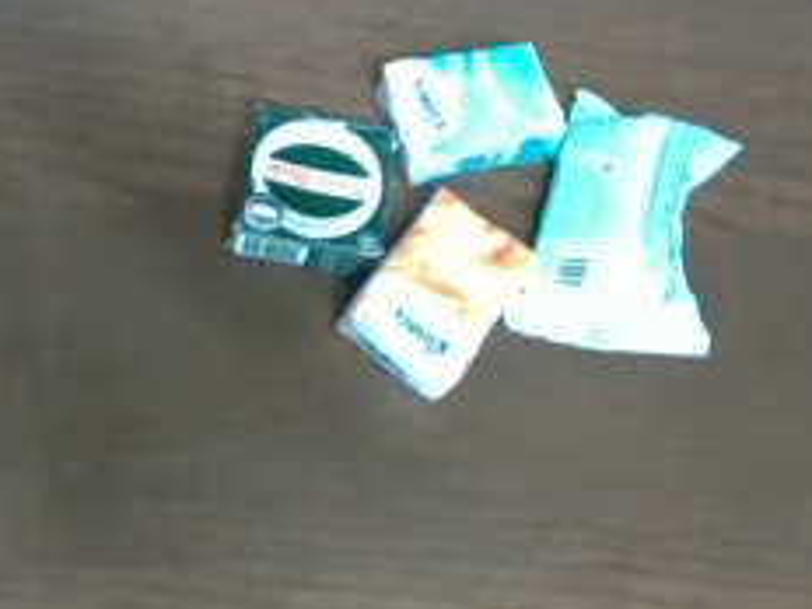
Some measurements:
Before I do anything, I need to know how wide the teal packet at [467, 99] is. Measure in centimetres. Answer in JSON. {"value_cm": 7.3}
